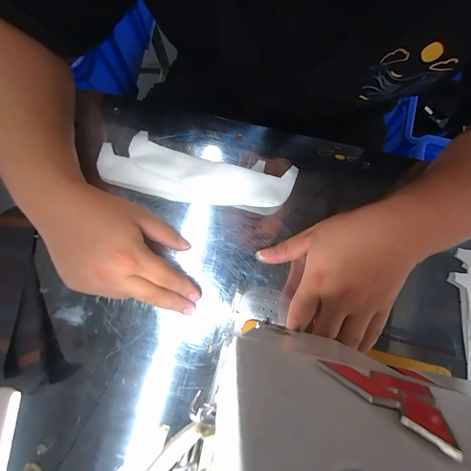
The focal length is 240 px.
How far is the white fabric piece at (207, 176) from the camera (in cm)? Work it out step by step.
Edges: (99, 150), (289, 195)
Real size ~ 23.1 cm
Apparent size = sqrt((289 - 99)**2 + (195 - 150)**2) = 195 px
Distance from the camera = focal length * real size / apparent size = 240 * 23.1 / 195 = 28.4 cm
